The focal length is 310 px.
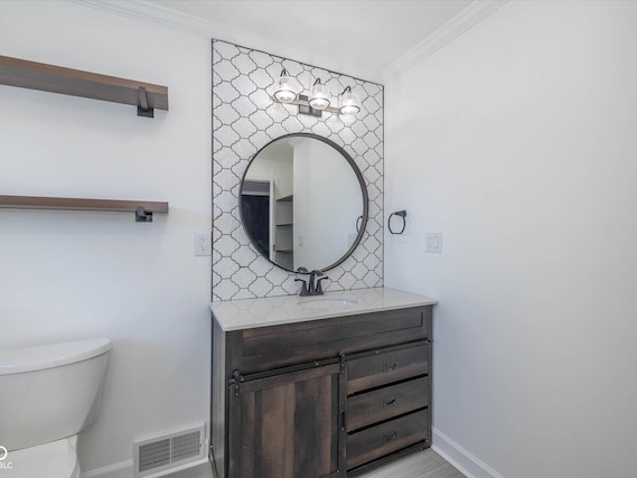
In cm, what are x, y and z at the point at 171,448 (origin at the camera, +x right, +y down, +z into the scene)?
(-79, 113, 167)

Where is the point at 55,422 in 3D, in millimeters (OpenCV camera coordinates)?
(-1085, 757, 1272)

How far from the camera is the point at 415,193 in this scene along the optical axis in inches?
81.1

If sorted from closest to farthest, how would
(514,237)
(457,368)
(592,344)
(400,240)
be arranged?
(592,344) → (514,237) → (457,368) → (400,240)

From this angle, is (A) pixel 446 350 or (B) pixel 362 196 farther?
(B) pixel 362 196

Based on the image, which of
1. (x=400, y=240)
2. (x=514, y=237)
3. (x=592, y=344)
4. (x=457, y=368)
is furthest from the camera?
(x=400, y=240)

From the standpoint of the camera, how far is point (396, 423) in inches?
67.2

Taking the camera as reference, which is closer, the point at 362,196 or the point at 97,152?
the point at 97,152

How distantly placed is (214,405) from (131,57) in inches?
75.4

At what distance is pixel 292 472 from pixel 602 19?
2270 millimetres

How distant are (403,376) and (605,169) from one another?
4.34 feet

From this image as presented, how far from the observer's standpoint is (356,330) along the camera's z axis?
159cm

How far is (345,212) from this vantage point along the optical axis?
219 cm

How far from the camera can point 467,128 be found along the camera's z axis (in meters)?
1.70

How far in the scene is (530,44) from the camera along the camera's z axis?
141cm

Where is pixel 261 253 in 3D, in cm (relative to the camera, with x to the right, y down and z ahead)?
(-35, 9, 189)

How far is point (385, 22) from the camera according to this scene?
176 cm

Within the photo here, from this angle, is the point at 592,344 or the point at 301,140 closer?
the point at 592,344

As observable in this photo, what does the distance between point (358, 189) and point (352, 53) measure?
35.4 inches

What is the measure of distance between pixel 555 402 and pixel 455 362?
504 mm

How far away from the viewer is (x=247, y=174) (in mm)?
1856

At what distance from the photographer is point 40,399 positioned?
124cm

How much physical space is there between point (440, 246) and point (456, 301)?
33 cm
